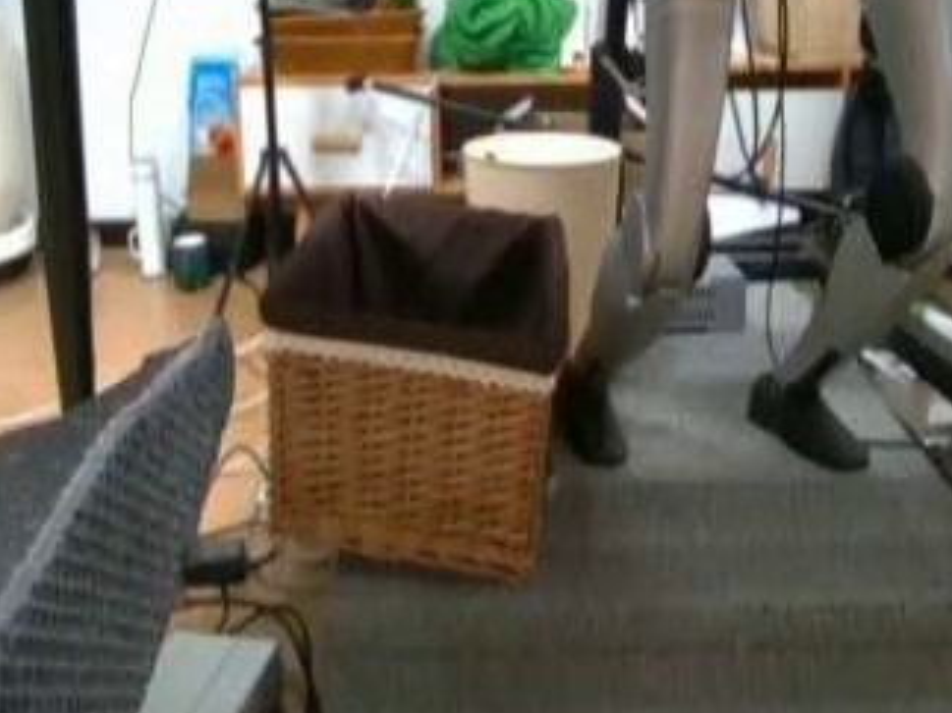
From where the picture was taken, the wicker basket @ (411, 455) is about 1.015 meters away.
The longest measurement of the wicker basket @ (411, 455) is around 0.292 meters.
